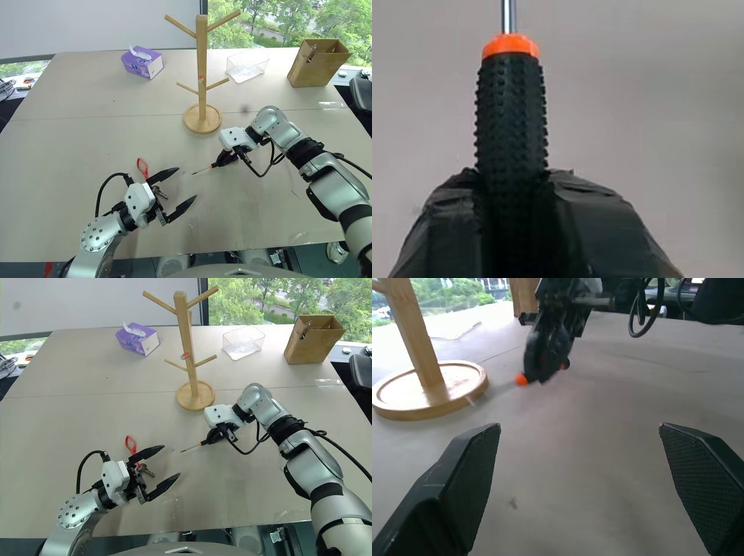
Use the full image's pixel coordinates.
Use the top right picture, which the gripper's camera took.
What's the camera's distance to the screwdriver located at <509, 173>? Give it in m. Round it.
Looks like 0.09 m.
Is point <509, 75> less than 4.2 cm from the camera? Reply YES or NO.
NO
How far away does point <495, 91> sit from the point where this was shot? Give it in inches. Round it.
Point <495, 91> sits about 4 in away.
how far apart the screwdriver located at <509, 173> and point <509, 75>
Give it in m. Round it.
Somewhere around 0.02 m.
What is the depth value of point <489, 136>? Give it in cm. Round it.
It's about 10 cm away.
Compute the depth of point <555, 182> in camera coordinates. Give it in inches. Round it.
I'd say 3 in.
